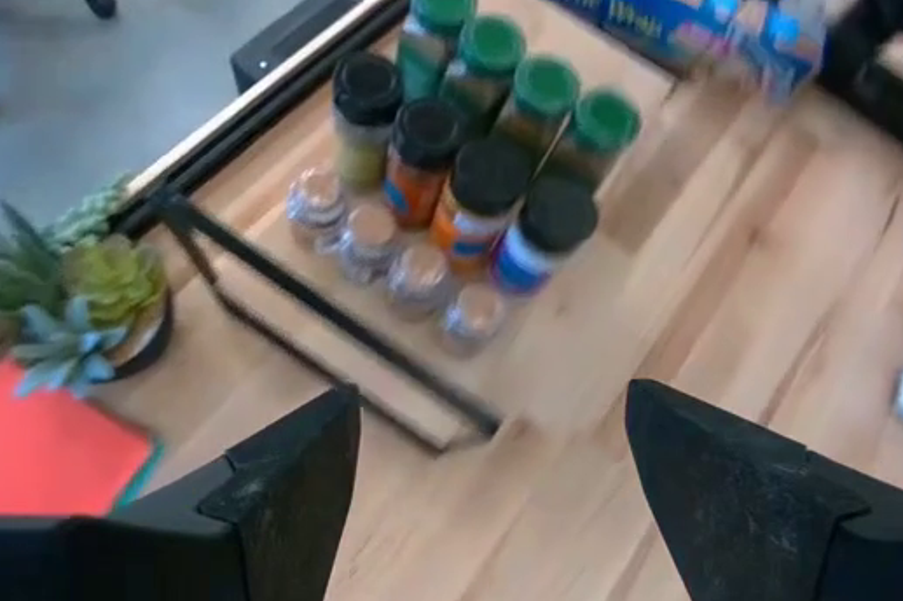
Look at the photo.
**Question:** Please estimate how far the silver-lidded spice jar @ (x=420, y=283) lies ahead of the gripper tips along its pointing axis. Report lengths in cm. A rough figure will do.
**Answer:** 24 cm

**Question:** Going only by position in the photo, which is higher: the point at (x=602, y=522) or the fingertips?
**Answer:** the fingertips

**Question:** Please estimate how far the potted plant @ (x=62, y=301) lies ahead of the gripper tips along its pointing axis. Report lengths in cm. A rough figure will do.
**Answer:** 22 cm

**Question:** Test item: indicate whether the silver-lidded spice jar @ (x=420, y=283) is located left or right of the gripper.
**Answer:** left

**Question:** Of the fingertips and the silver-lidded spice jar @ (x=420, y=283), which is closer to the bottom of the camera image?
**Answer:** the fingertips

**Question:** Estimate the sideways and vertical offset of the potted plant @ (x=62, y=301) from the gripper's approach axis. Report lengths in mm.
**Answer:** 238 mm to the left / 58 mm down

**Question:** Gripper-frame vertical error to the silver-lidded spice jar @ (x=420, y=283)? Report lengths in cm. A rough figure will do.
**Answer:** 5 cm down

